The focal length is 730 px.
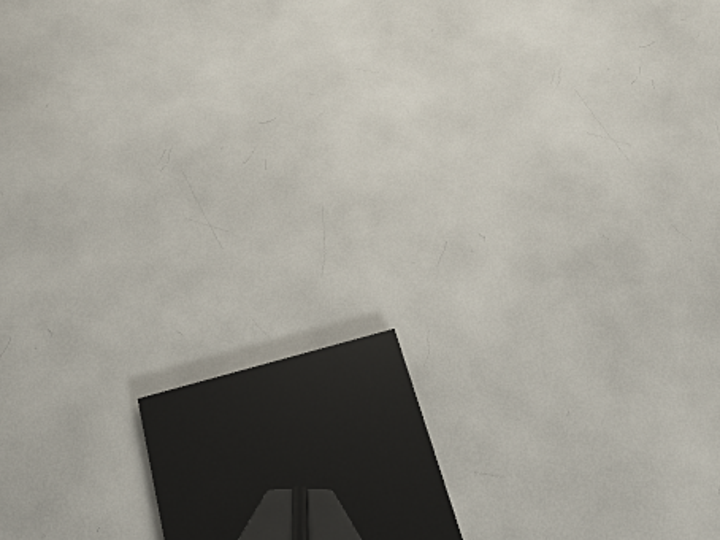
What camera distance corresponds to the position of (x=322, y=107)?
0.312 meters

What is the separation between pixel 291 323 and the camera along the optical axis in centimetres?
28.1

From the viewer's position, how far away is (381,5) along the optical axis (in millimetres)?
330

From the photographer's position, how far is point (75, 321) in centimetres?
27.5

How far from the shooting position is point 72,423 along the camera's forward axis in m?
0.264

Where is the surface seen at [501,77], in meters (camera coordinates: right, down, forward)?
(0.062, -0.085, 0.323)

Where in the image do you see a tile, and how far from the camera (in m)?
(310,442), 0.262 m

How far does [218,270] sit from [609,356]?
0.153m

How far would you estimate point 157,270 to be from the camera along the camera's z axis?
0.284m

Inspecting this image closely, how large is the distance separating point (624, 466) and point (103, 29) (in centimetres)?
27.7

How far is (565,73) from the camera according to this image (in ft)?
1.067

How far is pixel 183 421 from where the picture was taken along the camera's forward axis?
261mm

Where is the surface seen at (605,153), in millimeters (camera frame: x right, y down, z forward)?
(102, -49, 314)
